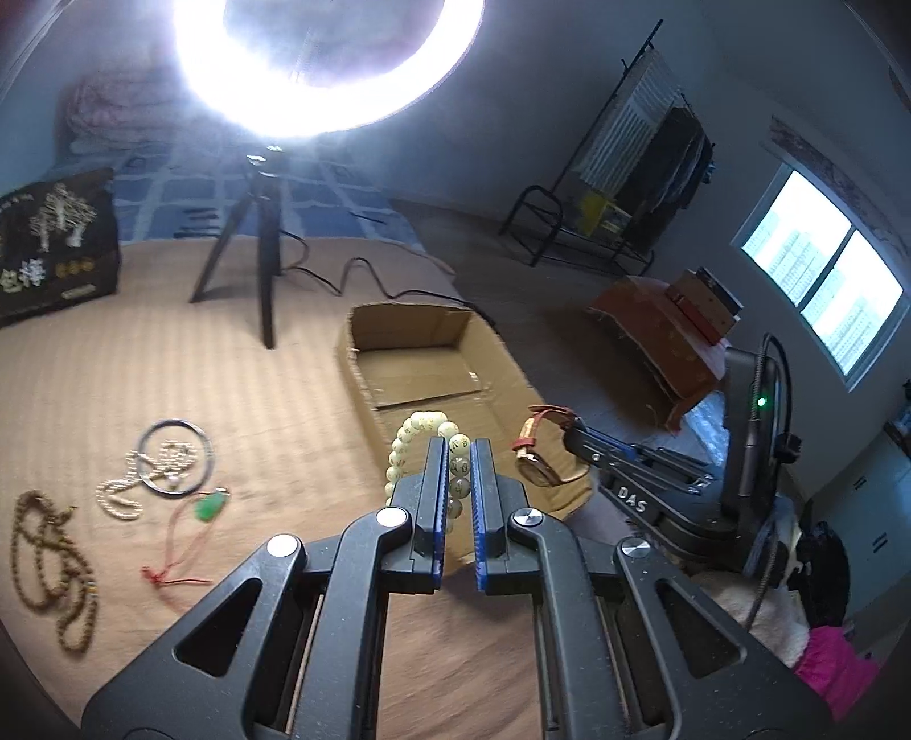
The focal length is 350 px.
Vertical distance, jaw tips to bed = 0.17 m
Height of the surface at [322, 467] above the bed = 0.00 m
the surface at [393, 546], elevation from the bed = 0.20 m
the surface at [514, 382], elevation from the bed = 0.06 m
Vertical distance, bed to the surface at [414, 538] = 0.20 m
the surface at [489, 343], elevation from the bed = 0.06 m
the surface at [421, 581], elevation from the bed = 0.20 m
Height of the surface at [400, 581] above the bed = 0.20 m
